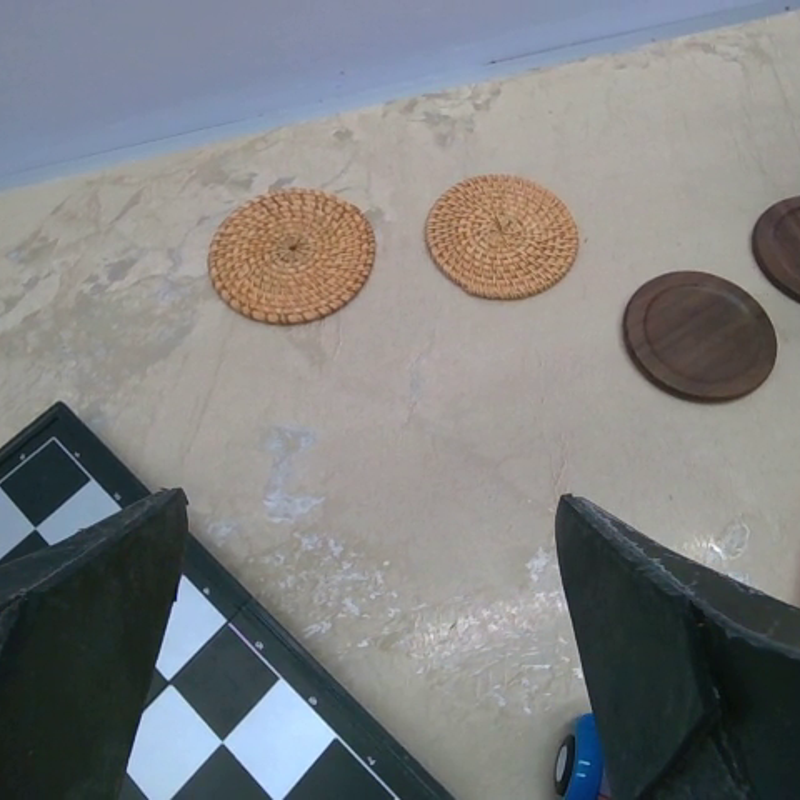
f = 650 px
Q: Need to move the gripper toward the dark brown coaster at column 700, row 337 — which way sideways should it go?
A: Right
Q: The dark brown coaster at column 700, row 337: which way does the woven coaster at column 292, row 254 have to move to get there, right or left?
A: Right
